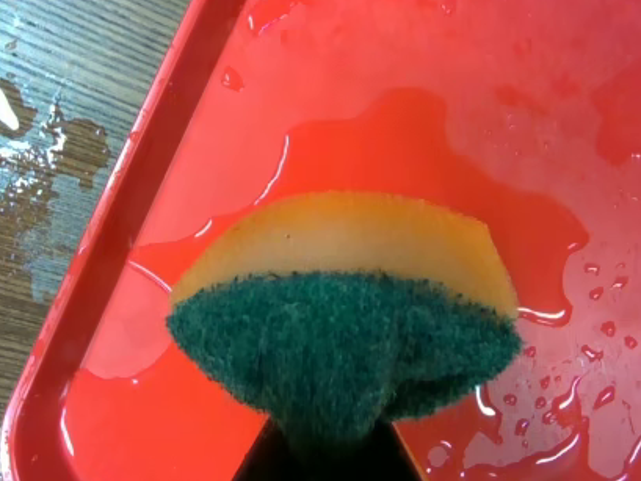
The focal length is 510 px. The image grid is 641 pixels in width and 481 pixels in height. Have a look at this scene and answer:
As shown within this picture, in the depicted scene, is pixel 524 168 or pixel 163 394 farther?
pixel 524 168

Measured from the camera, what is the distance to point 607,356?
0.718 ft

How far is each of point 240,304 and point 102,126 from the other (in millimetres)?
129

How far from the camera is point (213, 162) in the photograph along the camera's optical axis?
18.0cm

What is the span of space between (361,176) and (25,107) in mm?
116

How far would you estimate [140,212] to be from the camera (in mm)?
173

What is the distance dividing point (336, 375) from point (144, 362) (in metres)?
0.13

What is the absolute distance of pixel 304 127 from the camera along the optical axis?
0.609 feet

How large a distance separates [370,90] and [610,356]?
155 mm

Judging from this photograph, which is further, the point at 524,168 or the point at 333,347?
the point at 524,168

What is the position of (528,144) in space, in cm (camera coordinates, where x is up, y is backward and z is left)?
(3.9, -20.4, -8.4)

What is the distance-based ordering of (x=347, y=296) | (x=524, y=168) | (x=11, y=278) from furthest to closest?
(x=524, y=168) > (x=11, y=278) > (x=347, y=296)

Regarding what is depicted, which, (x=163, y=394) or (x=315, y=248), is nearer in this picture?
(x=315, y=248)

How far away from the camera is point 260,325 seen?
71mm

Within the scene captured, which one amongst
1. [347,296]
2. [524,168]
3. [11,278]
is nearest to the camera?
[347,296]

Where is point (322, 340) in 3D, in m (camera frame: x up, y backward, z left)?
(-0.014, -0.071, 0.000)

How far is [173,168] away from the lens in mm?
177

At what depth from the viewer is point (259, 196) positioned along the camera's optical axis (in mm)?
184

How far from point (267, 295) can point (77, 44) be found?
144mm

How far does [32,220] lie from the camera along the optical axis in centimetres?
17.2

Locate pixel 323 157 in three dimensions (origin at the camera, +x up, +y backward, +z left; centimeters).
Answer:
(3.1, -18.8, -0.1)

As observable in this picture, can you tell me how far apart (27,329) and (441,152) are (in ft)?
0.53

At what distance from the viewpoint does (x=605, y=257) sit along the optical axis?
0.21 m
